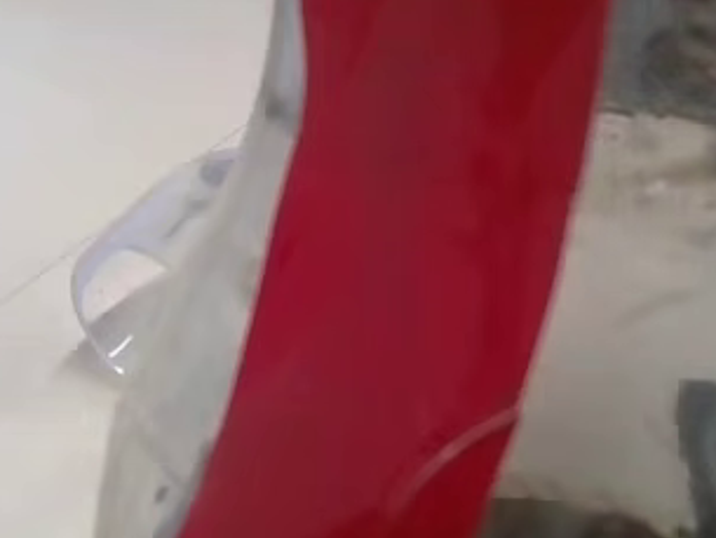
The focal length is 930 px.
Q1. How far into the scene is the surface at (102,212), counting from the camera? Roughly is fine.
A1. roughly 402 mm

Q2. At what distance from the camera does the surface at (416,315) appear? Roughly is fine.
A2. roughly 111 mm

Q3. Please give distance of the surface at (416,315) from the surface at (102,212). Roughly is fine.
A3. roughly 313 mm

